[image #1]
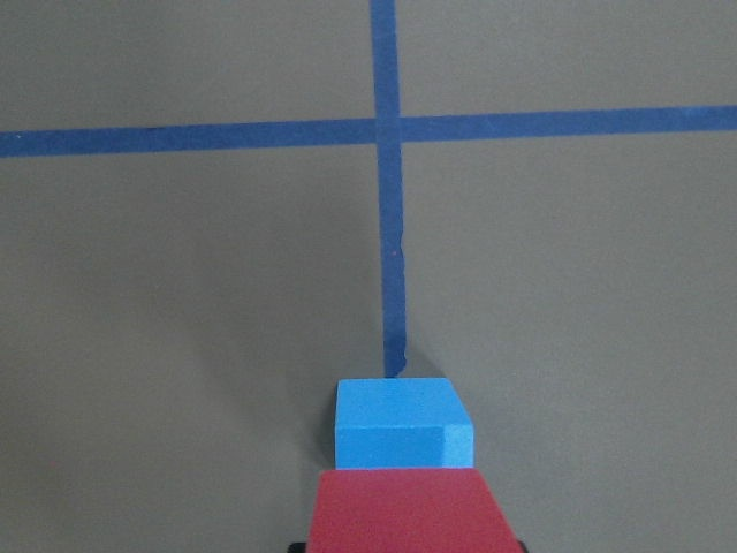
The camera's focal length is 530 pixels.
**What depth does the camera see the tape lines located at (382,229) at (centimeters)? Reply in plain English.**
Estimated at 22.6 cm.

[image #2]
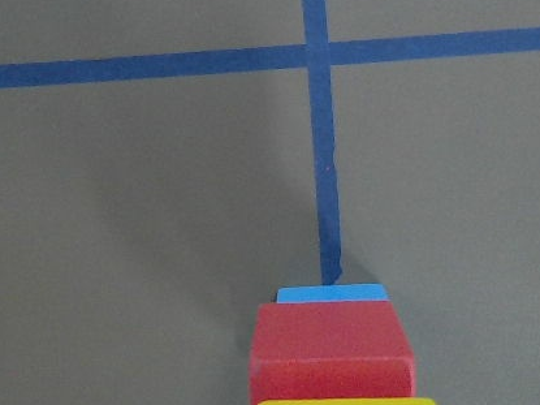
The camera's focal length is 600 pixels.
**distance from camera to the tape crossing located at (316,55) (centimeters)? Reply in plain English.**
26.4 cm.

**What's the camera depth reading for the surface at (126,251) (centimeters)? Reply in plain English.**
It's about 28.4 cm away.

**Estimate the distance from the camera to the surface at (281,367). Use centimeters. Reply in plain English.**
That's 18.8 cm.

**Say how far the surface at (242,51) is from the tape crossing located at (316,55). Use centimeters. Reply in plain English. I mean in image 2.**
Around 3.3 cm.

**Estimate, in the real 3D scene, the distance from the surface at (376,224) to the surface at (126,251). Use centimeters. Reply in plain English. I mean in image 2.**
Around 11.6 cm.

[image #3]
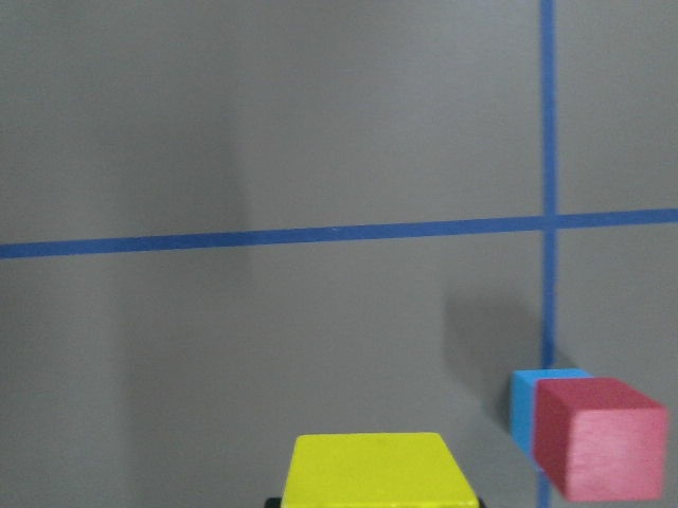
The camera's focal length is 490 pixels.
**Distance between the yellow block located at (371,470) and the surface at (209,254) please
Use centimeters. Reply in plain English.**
Somewhere around 23.0 cm.

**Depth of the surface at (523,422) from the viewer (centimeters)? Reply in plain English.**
Roughly 32.9 cm.

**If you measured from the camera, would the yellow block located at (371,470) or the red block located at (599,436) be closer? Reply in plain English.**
The yellow block is nearer.

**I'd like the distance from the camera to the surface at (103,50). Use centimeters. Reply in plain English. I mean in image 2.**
About 26.8 cm from the camera.

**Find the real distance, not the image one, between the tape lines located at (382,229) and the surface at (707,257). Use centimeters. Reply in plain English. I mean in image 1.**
Best guess: 14.2 cm.

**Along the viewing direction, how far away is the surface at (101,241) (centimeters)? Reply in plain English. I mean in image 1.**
Its depth is about 22.3 cm.

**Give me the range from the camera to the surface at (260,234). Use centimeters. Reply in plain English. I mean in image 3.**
Maybe 34.2 cm.

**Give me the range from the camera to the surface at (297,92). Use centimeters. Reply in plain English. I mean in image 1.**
Depth: 21.6 cm.

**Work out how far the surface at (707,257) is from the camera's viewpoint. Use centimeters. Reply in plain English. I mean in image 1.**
Estimated at 23.2 cm.

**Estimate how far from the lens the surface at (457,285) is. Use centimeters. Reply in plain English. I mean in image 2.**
I'd say 27.9 cm.

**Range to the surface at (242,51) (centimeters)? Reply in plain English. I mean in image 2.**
Roughly 26.5 cm.

